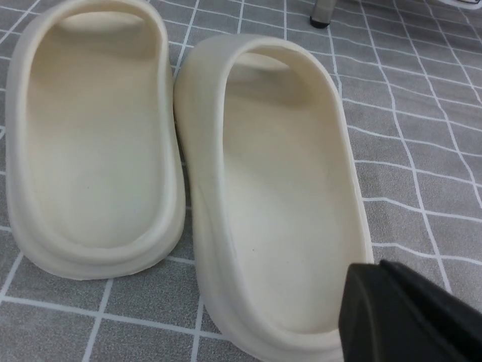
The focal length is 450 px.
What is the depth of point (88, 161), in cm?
26.7
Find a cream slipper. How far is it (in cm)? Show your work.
Position in the image: (277, 191)
Endpoints: (192, 210), (359, 188)
Span in pixels = sqrt((359 - 192)^2 + (210 - 188)^2) = 168 px
Real span: about 9.5 cm
Depth = focal length * real span / span in pixels = 450 * 9.5 / 168 = 25.4 cm
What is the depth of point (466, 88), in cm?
44.6
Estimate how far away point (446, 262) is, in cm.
27.7
